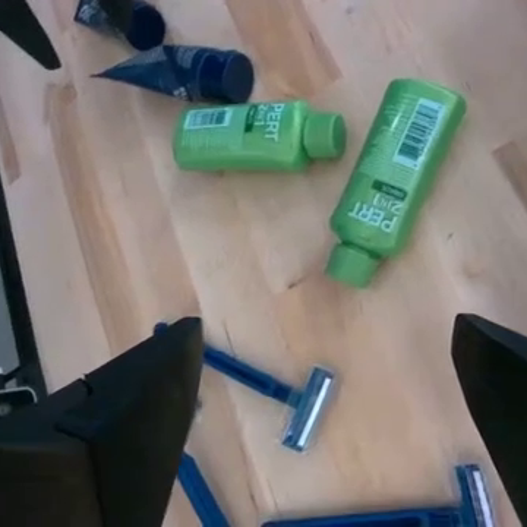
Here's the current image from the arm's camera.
Question: Mirror this picture across its vertical midline: is the green bottle at (420, 111) now left or right of centre?
Answer: Left

Question: If this photo were rotated 90 degrees counterclockwise, would the green bottle at (420, 111) end up nearer the top or bottom?
Answer: Top

